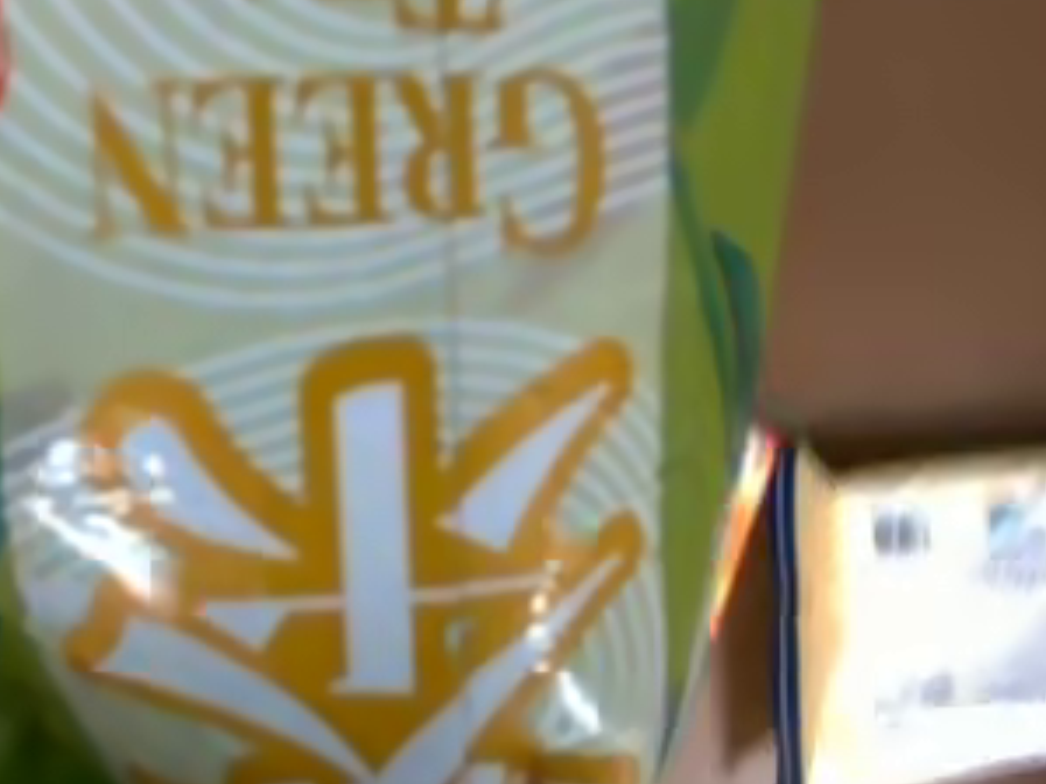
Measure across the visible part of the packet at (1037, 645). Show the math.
Physical size ≈ 11.4 cm
Endpoints: (1029, 452), (1043, 760)
Size in pixels = sqrt((1043 - 1029)^2 + (760 - 452)^2) = 308 px
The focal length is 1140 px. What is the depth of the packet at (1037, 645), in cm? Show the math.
Depth = focal length * physical size / size in pixels = 1140 * 11.4 / 308 = 42.2 cm
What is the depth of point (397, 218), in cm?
6.1
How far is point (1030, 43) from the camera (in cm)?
46.9
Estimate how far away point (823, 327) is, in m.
0.448
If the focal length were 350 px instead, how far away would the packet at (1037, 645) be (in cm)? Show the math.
Depth = focal length * physical size / size in pixels = 350 * 11.4 / 308 = 13.0 cm
